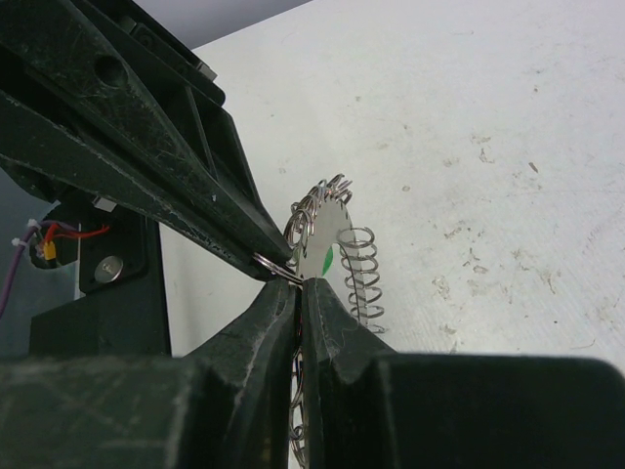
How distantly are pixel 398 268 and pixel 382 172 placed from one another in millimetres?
103

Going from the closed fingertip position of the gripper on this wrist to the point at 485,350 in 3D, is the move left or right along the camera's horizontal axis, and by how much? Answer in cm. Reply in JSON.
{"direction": "right", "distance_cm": 12.7}

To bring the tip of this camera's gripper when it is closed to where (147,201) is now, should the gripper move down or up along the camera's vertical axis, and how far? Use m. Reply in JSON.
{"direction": "up", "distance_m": 0.028}

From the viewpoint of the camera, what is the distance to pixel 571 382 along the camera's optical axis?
0.109 feet

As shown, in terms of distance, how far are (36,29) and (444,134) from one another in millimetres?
364

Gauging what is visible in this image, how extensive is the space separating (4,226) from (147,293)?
24.1 centimetres

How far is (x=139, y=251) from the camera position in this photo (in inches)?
16.24

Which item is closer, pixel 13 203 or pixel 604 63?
pixel 604 63

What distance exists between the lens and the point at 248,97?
1.683 ft

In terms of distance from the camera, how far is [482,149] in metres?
0.39

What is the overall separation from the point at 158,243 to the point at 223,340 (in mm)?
364

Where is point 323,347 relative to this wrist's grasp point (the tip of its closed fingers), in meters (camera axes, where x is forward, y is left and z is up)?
(-0.066, -0.007, -0.004)

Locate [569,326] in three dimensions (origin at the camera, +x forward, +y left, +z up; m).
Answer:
(0.294, -0.178, -0.064)

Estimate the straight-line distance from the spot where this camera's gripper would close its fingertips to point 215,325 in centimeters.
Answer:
23.0

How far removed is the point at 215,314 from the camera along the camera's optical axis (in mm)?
364

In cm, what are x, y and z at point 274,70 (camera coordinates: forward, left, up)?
(53.0, 4.7, 20.5)

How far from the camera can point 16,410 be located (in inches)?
1.23

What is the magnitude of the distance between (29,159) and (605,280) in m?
0.35

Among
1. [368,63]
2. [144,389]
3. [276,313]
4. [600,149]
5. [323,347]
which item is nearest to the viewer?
[144,389]

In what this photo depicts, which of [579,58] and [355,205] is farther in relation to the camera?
[579,58]

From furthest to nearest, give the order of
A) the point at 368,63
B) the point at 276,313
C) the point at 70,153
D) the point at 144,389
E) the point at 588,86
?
the point at 368,63 → the point at 588,86 → the point at 70,153 → the point at 276,313 → the point at 144,389

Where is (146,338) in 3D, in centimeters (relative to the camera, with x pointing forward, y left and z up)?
(36.6, 14.4, -9.1)

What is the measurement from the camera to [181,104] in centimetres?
16.0

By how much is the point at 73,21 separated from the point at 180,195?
2.21 inches

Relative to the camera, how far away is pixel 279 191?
422mm

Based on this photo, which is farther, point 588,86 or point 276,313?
point 588,86

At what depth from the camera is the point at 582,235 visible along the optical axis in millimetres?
327
